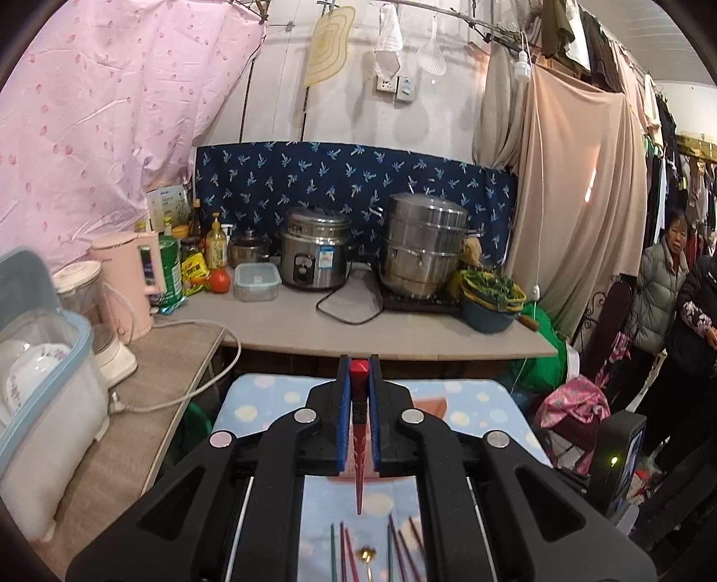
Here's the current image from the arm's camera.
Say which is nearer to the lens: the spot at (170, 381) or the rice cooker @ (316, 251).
spot at (170, 381)
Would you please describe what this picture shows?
A gripper holds a slender, pointed red object above a polka-dotted surface with chopsticks, in front of a cluttered kitchen counter, while people stand near hanging clothes on the right.
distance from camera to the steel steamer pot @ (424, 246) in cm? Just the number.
81
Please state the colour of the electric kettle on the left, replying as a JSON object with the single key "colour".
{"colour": "pink"}
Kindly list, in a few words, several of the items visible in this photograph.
Kettle, rice cooker, steamer pot, chopsticks, curtains, hanging clothes
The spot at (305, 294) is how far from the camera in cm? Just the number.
93
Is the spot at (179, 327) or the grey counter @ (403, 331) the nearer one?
spot at (179, 327)
